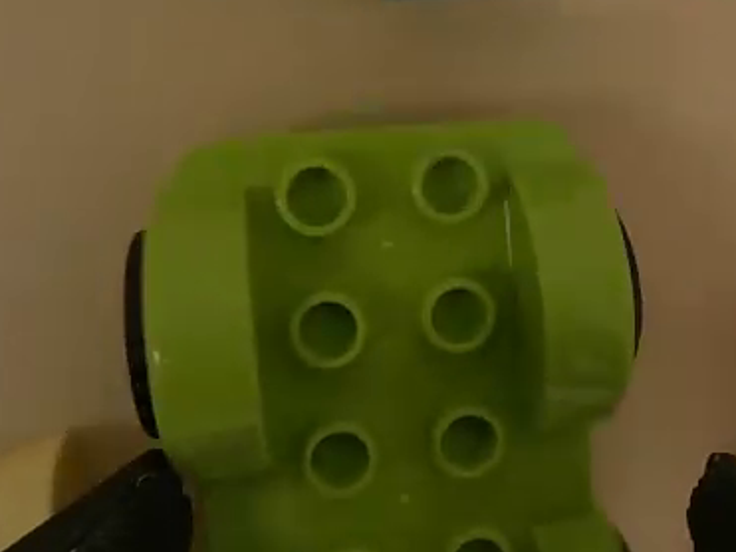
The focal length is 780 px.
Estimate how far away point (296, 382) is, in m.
0.087
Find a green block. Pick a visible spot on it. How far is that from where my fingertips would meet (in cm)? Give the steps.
Where the fingertips would meet: at (437, 497), depth ≈ 9.5 cm
Green block: at (387, 312), depth ≈ 8.9 cm
Forward = object depth - fingertip depth = 8.9 - 9.5 = -0.6 cm
Right of the fingertips ≈ -0.6 cm
Down from the fingertips ≈ -2.3 cm
Straight-line distance = √(forward² + right² + down²) = √((-0.6)² + (-0.6)² + (-2.3)²) = 2.5 cm
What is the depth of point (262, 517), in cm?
8.8
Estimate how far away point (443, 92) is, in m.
0.119
